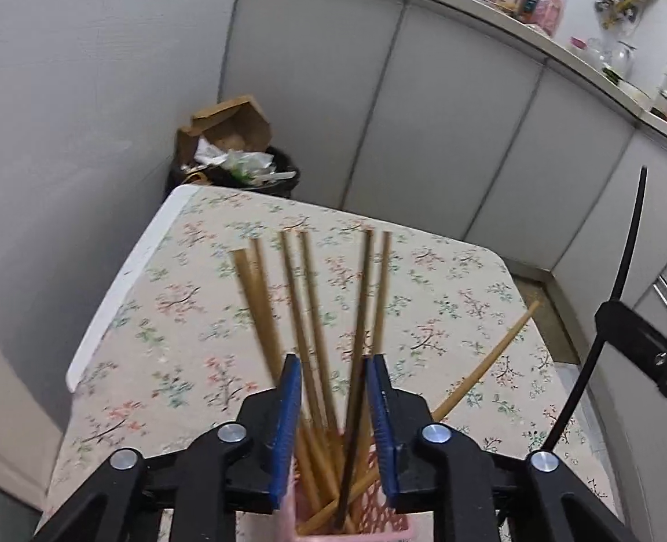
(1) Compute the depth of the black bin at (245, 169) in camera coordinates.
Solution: 0.633 m.
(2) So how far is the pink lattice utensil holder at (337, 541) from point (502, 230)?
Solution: 1.090 m.
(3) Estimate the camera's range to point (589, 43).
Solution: 0.977 m.
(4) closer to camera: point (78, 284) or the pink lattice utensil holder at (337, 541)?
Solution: The pink lattice utensil holder at (337, 541).
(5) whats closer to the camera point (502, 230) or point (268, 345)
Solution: Point (268, 345).
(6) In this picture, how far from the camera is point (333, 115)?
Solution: 0.862 m.
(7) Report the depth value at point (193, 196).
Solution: 0.514 m.
